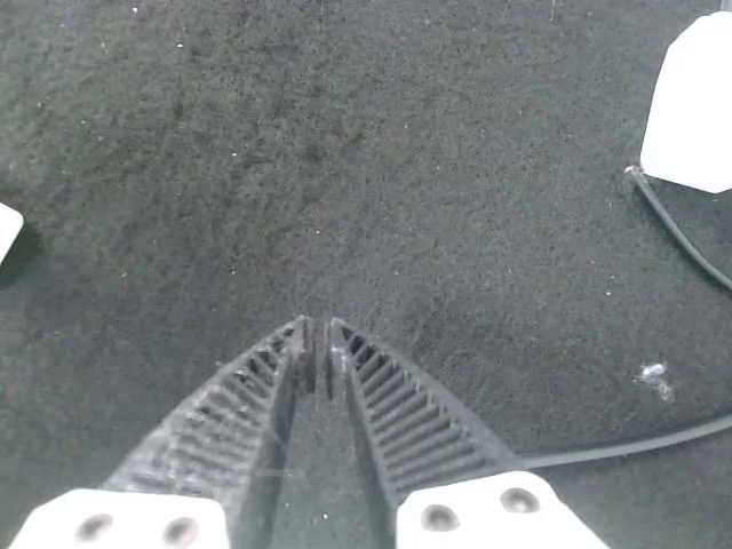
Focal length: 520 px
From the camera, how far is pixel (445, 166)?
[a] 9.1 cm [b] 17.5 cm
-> [b] 17.5 cm
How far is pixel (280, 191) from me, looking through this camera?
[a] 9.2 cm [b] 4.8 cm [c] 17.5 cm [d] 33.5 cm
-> [c] 17.5 cm
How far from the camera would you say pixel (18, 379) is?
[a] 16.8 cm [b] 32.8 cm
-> [a] 16.8 cm
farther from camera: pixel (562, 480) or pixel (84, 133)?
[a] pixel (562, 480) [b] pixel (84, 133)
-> [b] pixel (84, 133)
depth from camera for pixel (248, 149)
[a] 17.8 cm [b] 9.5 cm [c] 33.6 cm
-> [a] 17.8 cm
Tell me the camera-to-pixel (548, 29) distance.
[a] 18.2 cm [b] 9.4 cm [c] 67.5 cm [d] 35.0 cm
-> [a] 18.2 cm
